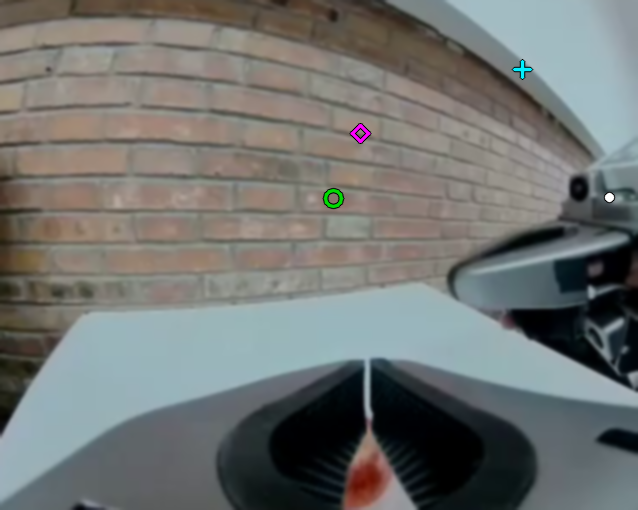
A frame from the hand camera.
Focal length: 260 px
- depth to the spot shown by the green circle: 20.9 inches.
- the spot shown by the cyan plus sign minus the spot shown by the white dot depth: 15.2 inches.
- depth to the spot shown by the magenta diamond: 20.1 inches.
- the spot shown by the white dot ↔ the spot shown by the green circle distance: 18.4 inches.
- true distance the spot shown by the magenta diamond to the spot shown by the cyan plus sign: 21.6 inches.
